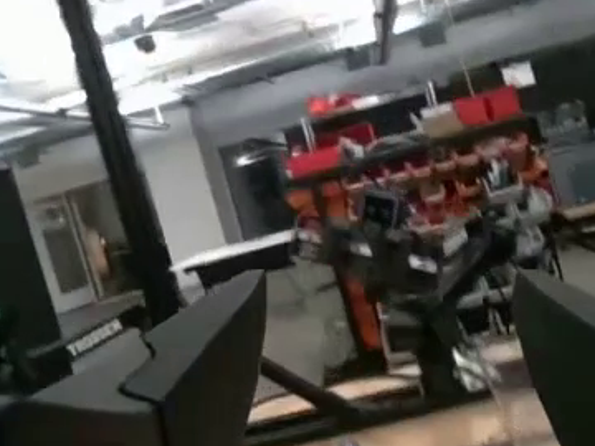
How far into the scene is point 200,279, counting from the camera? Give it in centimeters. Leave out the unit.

525.9

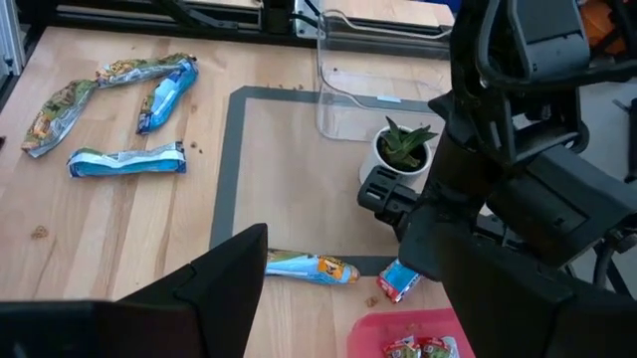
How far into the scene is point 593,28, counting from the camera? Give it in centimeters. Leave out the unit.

218.6

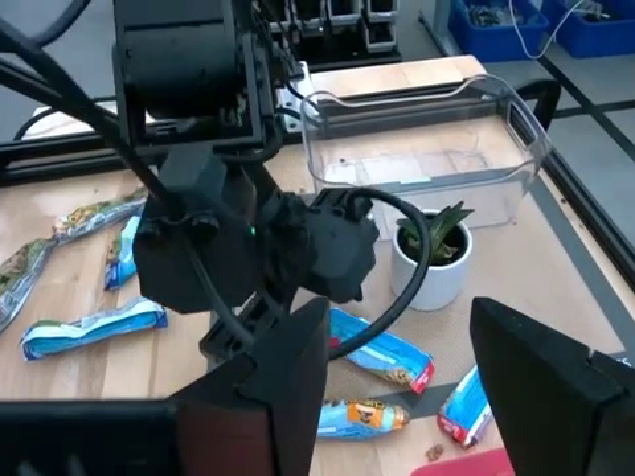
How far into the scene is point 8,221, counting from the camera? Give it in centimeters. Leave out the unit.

57.0

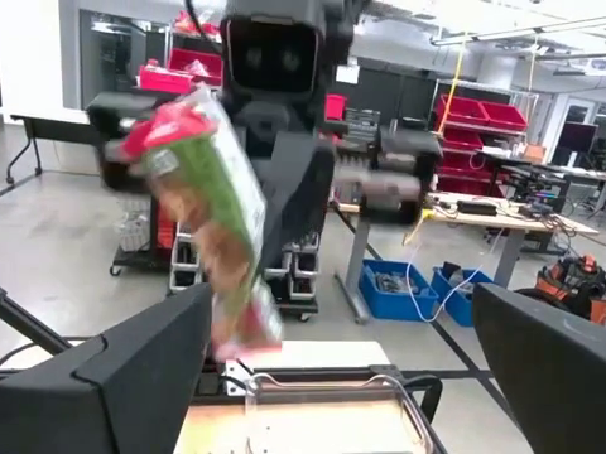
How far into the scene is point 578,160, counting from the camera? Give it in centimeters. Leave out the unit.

434.4

